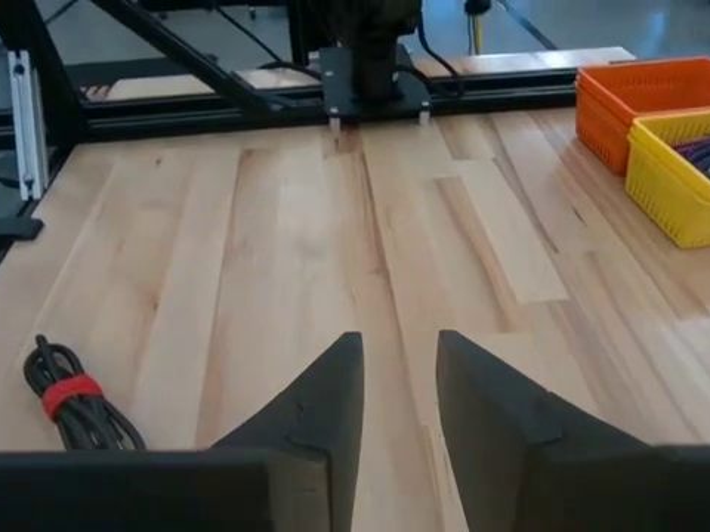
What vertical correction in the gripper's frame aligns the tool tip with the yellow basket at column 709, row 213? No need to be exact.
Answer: Move the gripper 3 cm down.
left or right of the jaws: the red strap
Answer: Hmm, left.
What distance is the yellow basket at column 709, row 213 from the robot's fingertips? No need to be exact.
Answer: About 37 cm straight-line.
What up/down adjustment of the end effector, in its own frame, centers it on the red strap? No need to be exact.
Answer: Jog 12 cm down.
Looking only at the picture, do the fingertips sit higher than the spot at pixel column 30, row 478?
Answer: Yes.
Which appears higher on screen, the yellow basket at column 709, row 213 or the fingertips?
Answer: In the 2D image, the yellow basket at column 709, row 213 appears higher than the fingertips.
